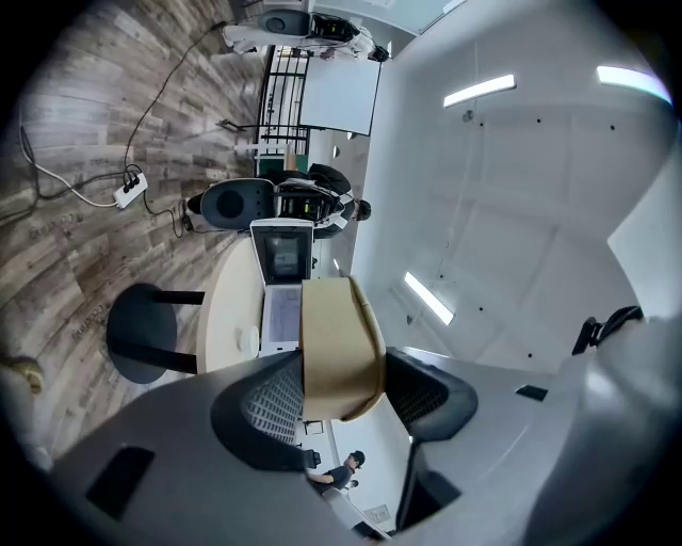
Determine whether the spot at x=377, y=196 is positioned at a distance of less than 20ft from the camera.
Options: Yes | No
Yes

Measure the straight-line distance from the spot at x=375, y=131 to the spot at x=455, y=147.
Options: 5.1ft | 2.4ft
5.1ft

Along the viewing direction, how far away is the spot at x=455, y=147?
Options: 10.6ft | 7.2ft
7.2ft

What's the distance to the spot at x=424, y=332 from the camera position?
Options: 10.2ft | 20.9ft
10.2ft

